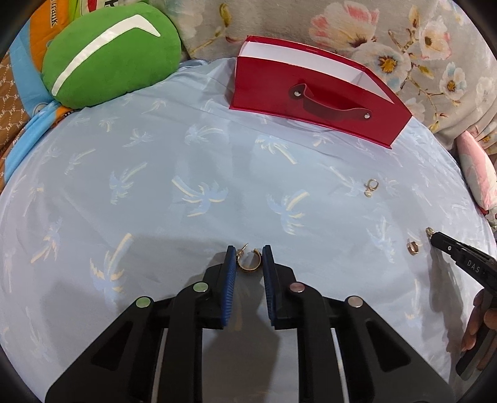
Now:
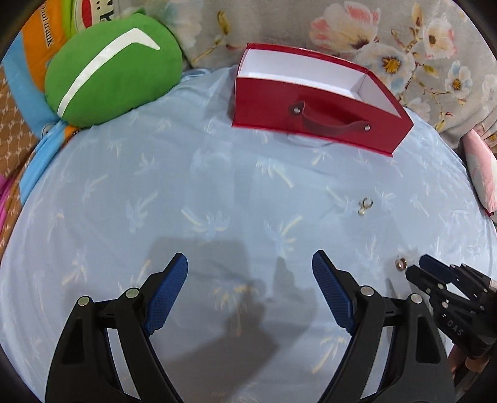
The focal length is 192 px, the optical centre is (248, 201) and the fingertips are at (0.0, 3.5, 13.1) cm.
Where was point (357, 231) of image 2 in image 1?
[366, 211]
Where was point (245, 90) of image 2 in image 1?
[246, 70]
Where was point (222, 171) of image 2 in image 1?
[219, 144]
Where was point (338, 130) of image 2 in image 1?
[339, 114]
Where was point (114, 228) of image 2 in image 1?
[94, 199]
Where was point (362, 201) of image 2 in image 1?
[367, 183]
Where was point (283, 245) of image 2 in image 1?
[289, 220]
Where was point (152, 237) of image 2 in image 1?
[136, 209]
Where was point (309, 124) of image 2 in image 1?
[311, 106]
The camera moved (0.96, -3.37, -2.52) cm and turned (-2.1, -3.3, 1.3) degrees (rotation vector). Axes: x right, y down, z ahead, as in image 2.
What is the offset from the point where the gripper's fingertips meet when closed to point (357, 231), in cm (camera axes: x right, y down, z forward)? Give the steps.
Match in image 1: (366, 211)
Lens distortion: too large to triangulate
Estimated depth ~ 19.6 cm
Right of the camera ~ 12.7 cm
Down from the camera ~ 3.5 cm
Offset = (right, down, depth) - fingertips = (12.7, 3.5, 19.6) - (0.0, 3.5, 13.1) = (12.7, 0.0, 6.5) cm
Between the fingers? no
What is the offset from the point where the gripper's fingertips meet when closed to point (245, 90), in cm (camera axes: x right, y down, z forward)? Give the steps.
Match in image 1: (246, 70)
Lens distortion: too large to triangulate
Estimated depth ~ 24.5 cm
Right of the camera ~ -0.5 cm
Down from the camera ~ -16.1 cm
Offset = (right, down, depth) - fingertips = (-0.5, -16.1, 24.5) - (0.0, 3.5, 13.1) = (-0.5, -19.6, 11.4) cm
Between the fingers? no
